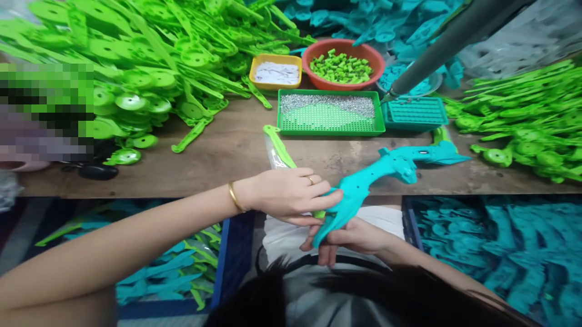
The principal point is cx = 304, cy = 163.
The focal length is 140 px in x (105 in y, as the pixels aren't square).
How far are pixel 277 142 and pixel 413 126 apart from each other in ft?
1.028

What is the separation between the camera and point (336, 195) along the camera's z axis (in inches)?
7.18

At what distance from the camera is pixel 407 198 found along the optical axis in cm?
48.5

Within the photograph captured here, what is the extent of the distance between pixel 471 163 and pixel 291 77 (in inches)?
20.89

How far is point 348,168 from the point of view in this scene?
0.331 m

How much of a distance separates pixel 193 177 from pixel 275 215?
0.811 feet

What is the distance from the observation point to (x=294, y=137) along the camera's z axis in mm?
347

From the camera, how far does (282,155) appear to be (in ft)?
0.713

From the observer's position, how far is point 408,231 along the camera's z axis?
47.4cm

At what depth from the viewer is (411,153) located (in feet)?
0.948

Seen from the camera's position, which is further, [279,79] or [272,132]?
[279,79]

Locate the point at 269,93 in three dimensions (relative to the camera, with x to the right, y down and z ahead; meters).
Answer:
(-0.089, -0.239, 0.368)

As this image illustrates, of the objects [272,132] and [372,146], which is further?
[372,146]

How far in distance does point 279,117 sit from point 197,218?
0.303 m

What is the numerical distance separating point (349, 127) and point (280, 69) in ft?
0.856

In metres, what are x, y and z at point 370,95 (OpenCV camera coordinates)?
(0.168, -0.228, 0.367)

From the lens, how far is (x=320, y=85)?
1.154 feet

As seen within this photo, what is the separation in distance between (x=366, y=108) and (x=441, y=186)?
299 mm

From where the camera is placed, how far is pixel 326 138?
349 mm

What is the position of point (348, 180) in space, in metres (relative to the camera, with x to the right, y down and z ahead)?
(0.071, 0.037, 0.229)
